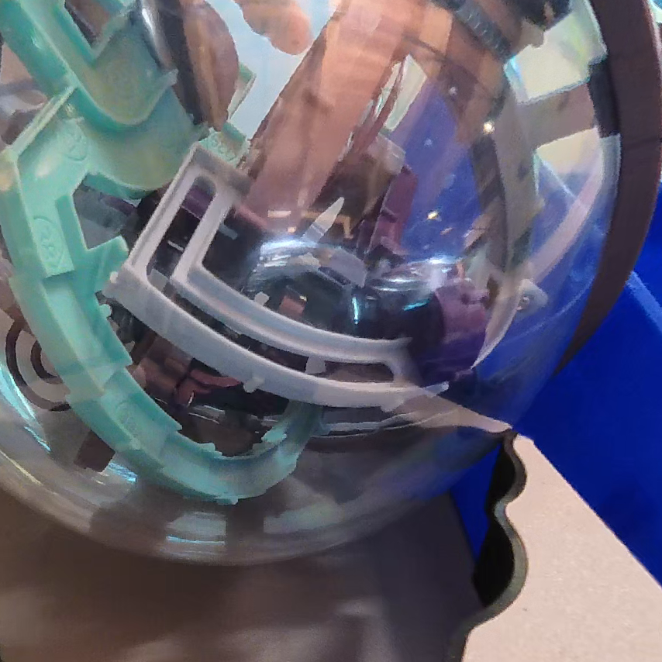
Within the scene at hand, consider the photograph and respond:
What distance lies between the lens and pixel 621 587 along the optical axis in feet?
0.29

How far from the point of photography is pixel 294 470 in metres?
0.10

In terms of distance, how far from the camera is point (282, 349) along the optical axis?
0.307ft

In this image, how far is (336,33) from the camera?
0.317ft

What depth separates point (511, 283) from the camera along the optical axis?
11.0 cm

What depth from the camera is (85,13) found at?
0.302 ft

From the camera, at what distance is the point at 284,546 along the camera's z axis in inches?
4.52

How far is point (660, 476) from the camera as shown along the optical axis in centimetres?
13.3

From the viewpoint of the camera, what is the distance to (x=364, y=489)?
11.2cm
